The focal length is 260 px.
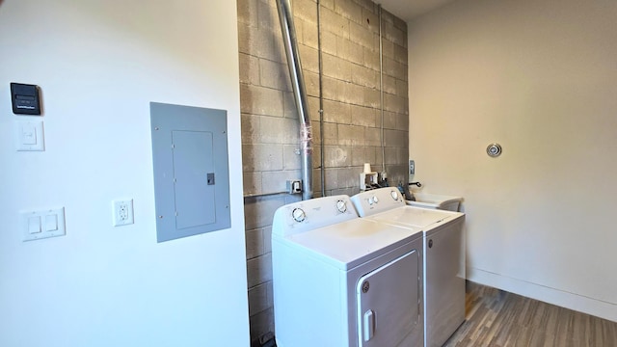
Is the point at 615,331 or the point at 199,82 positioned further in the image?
the point at 615,331

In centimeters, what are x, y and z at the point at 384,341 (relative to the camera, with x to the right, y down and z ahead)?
(38, 85, 131)

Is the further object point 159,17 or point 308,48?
point 308,48

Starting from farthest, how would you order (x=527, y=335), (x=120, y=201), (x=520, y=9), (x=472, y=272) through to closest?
(x=472, y=272), (x=520, y=9), (x=527, y=335), (x=120, y=201)

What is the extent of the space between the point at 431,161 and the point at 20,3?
3.23 m

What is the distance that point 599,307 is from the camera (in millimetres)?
2090

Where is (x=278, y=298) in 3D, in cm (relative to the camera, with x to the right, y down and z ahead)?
(-19, 78, 162)

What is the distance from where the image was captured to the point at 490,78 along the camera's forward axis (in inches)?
100.0

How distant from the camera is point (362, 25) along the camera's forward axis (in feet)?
8.29

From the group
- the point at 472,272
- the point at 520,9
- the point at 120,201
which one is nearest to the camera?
the point at 120,201

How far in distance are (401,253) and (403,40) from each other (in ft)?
8.62

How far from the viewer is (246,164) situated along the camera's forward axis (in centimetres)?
173

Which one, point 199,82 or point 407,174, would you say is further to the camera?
point 407,174

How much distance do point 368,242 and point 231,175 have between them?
84cm

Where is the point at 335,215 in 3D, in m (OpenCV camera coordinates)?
(0.18, 0.29, 1.80)

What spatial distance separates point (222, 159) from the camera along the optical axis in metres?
1.41

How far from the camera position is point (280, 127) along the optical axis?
1908 mm

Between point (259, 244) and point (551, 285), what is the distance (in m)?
2.59

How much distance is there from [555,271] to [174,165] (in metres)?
3.12

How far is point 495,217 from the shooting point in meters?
2.62

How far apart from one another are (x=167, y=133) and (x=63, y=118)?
0.36 metres

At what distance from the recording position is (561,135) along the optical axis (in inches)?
86.5

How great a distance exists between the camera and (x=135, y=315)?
3.79ft
